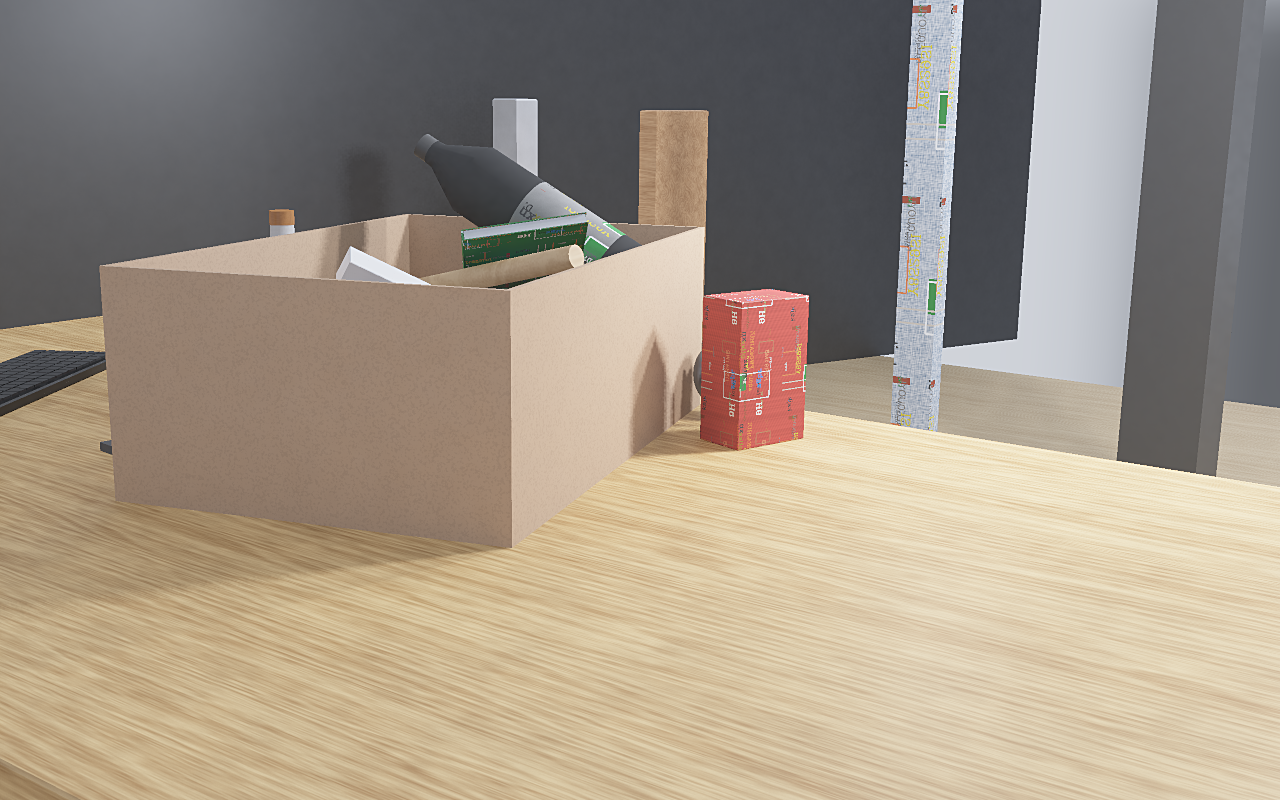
> What's the as-the-crow-flies distance from the spot at pixel <120, 375> to the box located at <753, 368>?
Roughly 0.64 m in a straight line.
> In terms of distance to the camera, which is greater: the spot at pixel <363, 440> or the spot at pixel <997, 127>?
The spot at pixel <997, 127> is further away.
> Which sits closer to the camera, the spot at pixel <829, 557> or the box located at <753, 368>, in this frame?
That would be the spot at pixel <829, 557>.
> Depth reading at the spot at pixel <120, 375>?
Close to 1.28 m.
> How far does the spot at pixel <17, 603> lie from the point of view of this shot?
1.05 m, roughly.
> What's the depth of the spot at pixel <66, 397> in this frame?
Depth: 1.74 m.
> Give an estimate of the distance between the spot at pixel <363, 440> and the spot at pixel <126, 403>.
I get 0.24 m.
> distance from camera to the spot at pixel <126, 403>?
The depth is 1.29 m.
